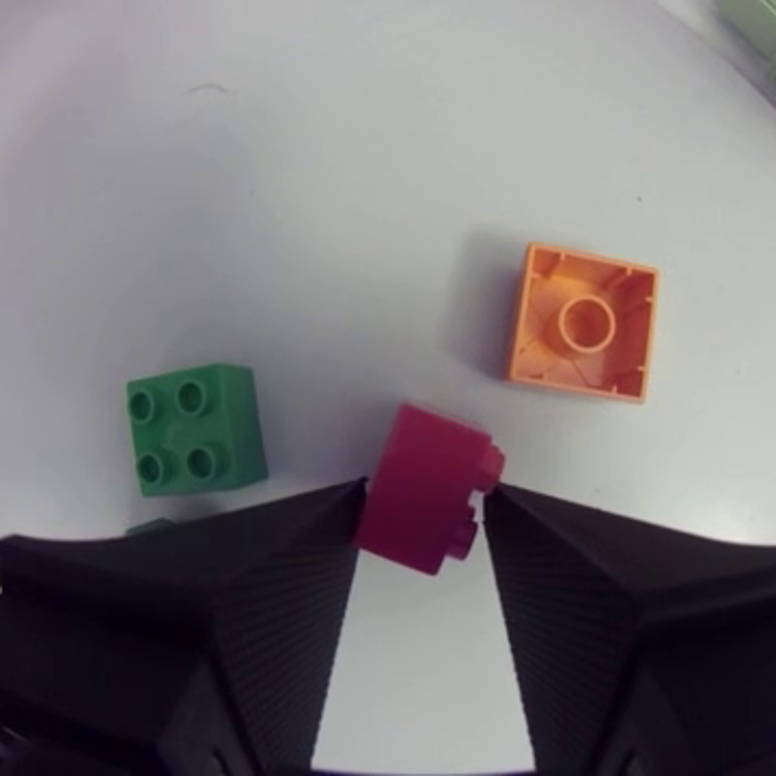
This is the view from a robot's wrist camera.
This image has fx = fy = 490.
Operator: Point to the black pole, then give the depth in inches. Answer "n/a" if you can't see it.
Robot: n/a
Operator: Where in the image do you see a crimson brick, and how far from the camera (in inches)? Answer "n/a" if you can't see it.
Robot: x=427, y=492, 3.8 in
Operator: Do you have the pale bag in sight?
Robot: no
